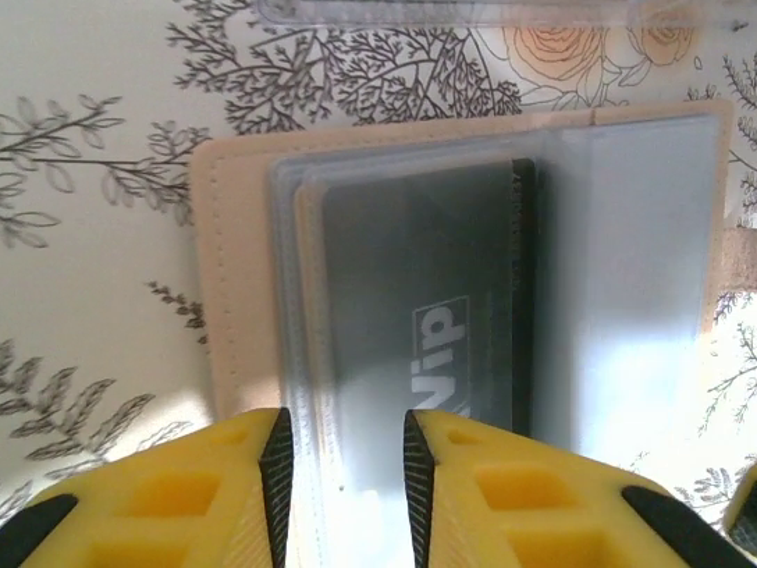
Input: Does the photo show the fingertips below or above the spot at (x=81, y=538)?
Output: Above
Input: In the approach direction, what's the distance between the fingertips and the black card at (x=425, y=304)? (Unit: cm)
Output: About 2.6 centimeters
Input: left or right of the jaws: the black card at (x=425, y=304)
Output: Right
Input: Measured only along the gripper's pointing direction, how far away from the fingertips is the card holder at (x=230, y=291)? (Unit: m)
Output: About 0.016 meters
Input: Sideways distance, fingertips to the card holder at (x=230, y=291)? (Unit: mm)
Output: Left 22 millimeters
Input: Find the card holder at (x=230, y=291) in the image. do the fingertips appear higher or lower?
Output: Lower
